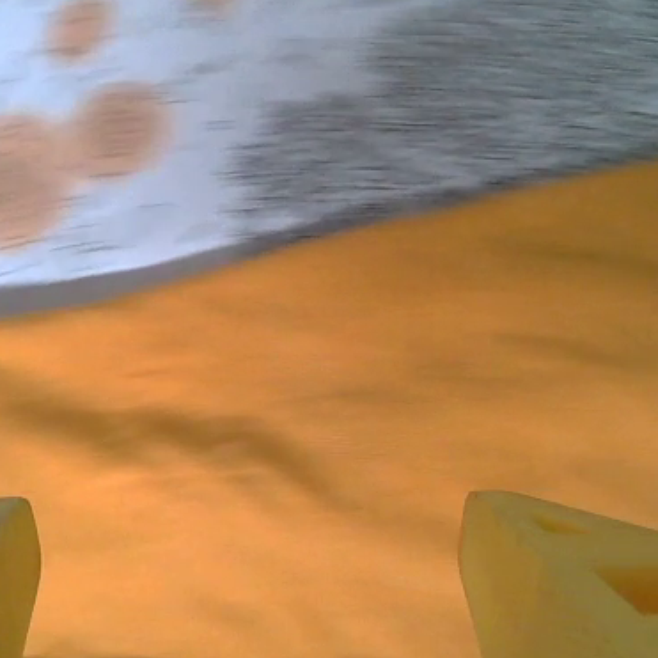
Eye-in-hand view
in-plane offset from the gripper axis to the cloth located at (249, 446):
right: 0.2 centimeters; down: 4.8 centimeters
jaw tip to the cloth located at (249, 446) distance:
8.9 centimeters
